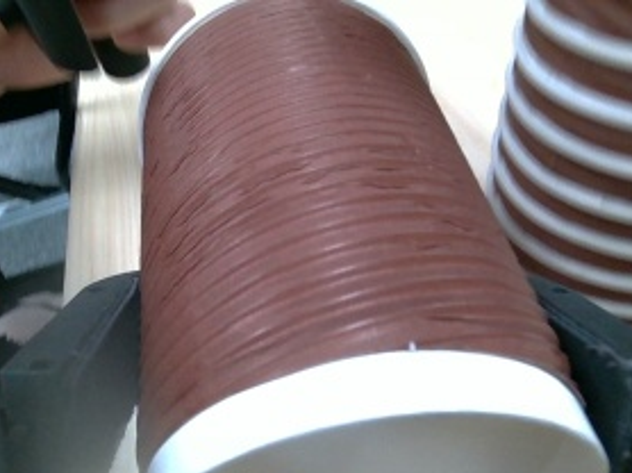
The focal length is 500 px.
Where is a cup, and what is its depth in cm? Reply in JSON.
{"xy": [308, 228], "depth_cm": 6.4}
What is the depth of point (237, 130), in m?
0.079
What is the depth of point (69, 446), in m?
0.064
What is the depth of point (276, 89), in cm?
8.1
